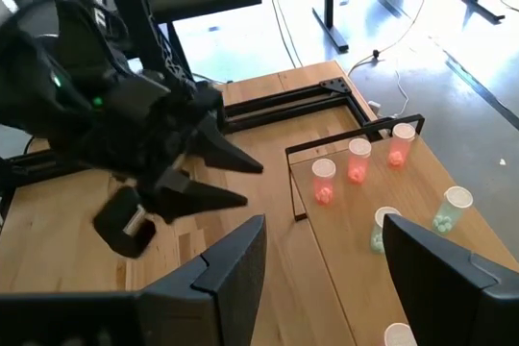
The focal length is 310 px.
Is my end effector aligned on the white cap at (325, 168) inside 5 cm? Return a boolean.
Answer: False
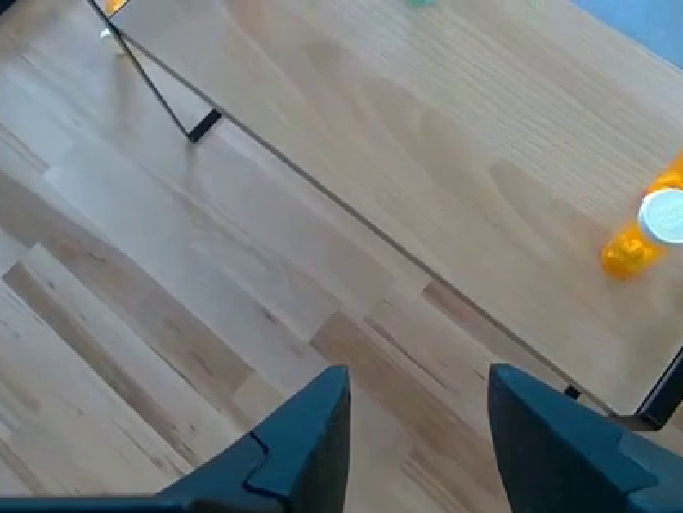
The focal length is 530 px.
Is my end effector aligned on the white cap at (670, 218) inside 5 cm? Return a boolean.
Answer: False
